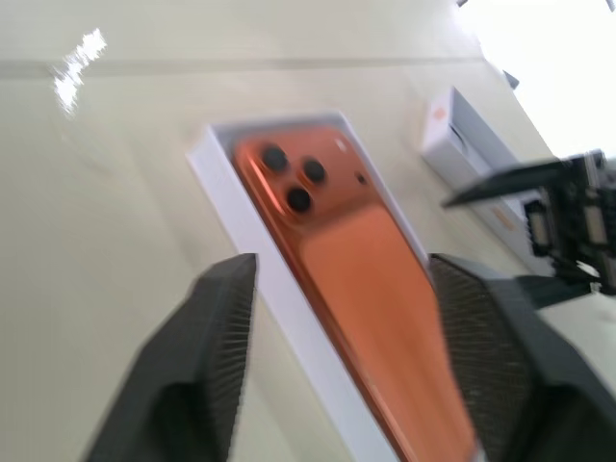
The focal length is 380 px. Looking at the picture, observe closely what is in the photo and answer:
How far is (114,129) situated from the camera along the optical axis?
150 mm

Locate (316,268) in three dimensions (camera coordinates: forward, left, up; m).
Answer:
(0.150, -0.003, -0.014)

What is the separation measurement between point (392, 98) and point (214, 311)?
0.959ft

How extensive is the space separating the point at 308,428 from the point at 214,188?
0.336 feet

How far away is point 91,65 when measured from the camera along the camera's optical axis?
15.7 centimetres

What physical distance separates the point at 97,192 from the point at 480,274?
4.99 inches

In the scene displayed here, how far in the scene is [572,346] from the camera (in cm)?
6.5

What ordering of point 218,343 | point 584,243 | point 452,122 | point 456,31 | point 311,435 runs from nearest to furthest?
1. point 218,343
2. point 311,435
3. point 584,243
4. point 452,122
5. point 456,31

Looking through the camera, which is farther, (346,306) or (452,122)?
(452,122)

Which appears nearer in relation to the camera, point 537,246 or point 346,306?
point 346,306

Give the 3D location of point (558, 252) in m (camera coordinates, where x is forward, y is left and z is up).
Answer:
(0.226, -0.150, -0.011)

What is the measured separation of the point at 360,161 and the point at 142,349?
159 millimetres

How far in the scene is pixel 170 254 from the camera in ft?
0.46

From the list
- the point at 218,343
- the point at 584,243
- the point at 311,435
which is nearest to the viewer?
the point at 218,343

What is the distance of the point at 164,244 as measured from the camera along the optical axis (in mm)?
141

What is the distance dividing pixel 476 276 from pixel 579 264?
0.610ft

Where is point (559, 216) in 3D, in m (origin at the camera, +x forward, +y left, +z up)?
(0.225, -0.150, 0.011)

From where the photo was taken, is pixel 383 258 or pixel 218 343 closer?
pixel 218 343

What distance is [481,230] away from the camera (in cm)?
30.7

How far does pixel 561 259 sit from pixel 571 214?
0.090ft

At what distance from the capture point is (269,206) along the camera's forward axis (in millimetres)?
150

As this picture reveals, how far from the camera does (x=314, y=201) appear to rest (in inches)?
6.54

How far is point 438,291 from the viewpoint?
100 mm
